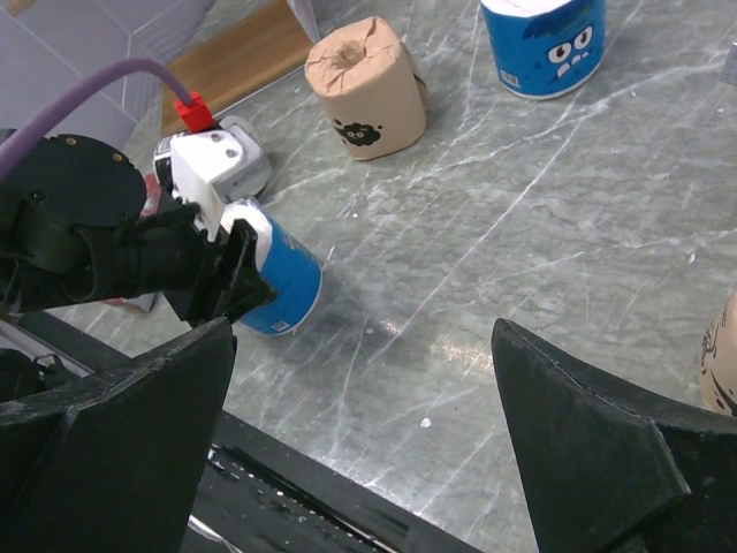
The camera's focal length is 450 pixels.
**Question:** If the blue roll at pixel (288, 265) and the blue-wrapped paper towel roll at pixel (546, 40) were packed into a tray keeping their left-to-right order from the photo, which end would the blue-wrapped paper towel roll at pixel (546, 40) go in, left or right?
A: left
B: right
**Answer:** B

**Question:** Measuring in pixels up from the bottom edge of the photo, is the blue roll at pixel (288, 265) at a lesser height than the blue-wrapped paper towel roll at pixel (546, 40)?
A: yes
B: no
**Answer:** A

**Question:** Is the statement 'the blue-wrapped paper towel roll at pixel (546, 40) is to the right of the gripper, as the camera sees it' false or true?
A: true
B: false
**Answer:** A

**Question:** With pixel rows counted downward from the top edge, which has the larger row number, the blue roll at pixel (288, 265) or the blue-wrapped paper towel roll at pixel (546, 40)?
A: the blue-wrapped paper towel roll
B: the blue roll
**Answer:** B

